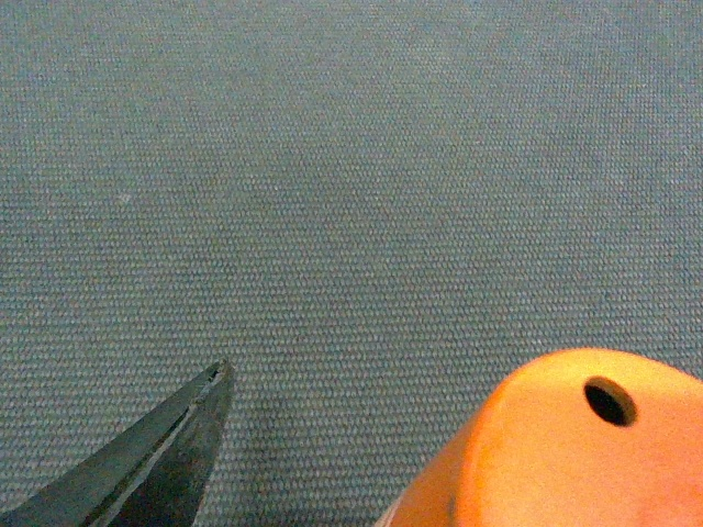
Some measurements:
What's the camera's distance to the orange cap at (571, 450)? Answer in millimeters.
52 millimeters.
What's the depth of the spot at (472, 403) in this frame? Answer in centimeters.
10.9 centimeters.
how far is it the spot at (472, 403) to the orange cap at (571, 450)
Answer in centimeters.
5.8 centimeters.
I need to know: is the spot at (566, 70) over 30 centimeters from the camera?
No.
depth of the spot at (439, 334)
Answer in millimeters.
116 millimeters.
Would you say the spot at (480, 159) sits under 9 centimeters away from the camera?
No.
